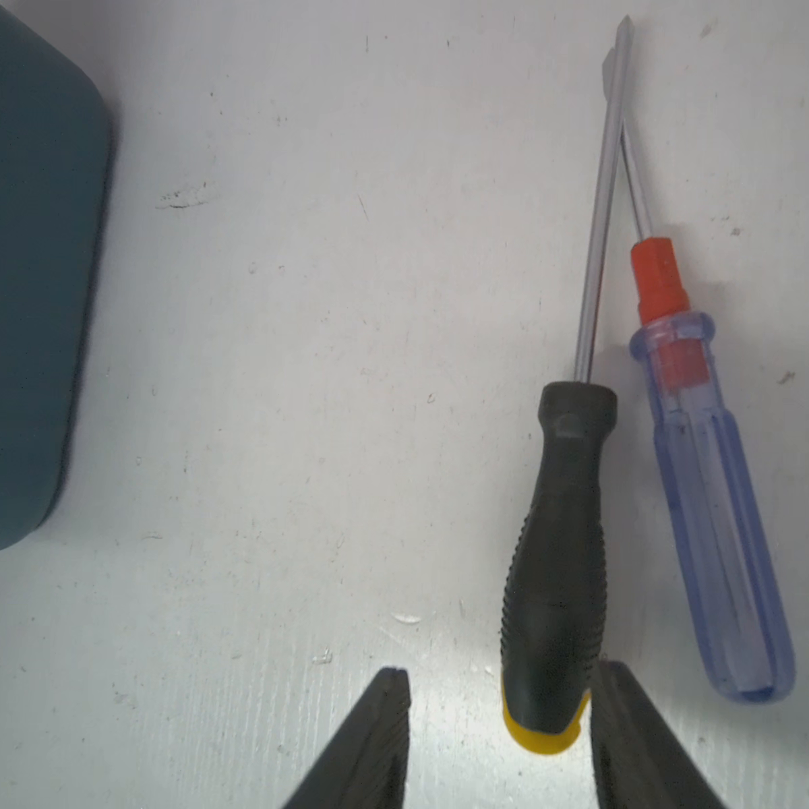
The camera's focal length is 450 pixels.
### Identify whether the yellow cap near x=541, y=741 is left or right of the gripper in the image. Reply in plain English.
In the photo, the yellow cap near x=541, y=741 is found to the right of the gripper.

